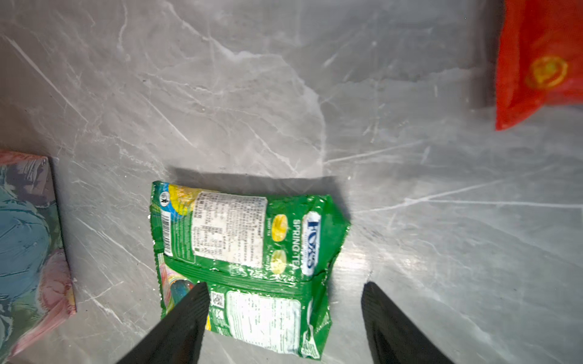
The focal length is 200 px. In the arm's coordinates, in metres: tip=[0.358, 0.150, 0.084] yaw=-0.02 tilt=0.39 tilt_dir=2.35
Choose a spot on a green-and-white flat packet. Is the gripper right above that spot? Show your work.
Green-and-white flat packet: at (249, 261)
Where the gripper would land: (308, 237)
Error right in the picture ≈ -0.044 m
Error up in the picture ≈ -0.021 m
Picture right, in the arm's axes = (cos(yaw), sin(yaw)) = (cos(-0.02), sin(-0.02)) = (1.000, -0.020)
Picture up, in the arm's axes = (-sin(yaw), cos(yaw)) = (0.020, 1.000)
Move = error right * picture right + error up * picture up = -0.044 * (1.000, -0.020) + (-0.021) * (0.020, 1.000) = (-0.044, -0.020) m
Goal = tip + move = (0.358, 0.150) + (-0.044, -0.020) = (0.314, 0.130) m
Distance to move = sqrt((-0.044)^2 + (-0.020)^2) = 0.048 m
Lined up (within 0.02 m)? 0.048 >= 0.02, so no
